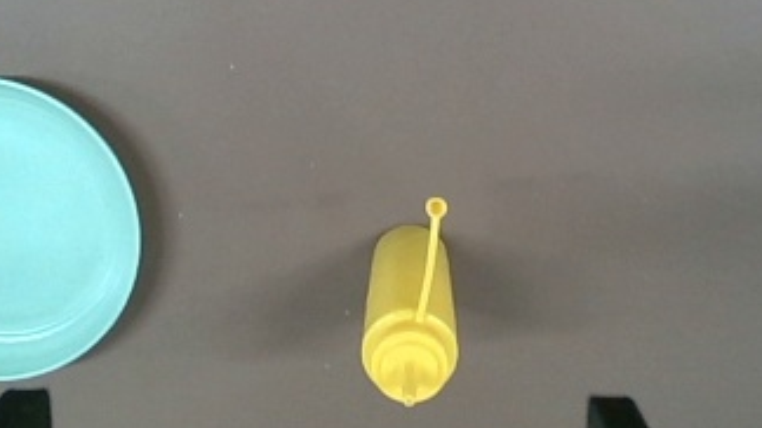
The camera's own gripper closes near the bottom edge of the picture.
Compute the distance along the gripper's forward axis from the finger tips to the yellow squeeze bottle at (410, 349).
About 26.7 cm.
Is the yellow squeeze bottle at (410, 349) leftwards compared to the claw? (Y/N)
N
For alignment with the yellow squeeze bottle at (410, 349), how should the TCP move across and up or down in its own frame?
2.5 cm to the right, 10.0 cm down.
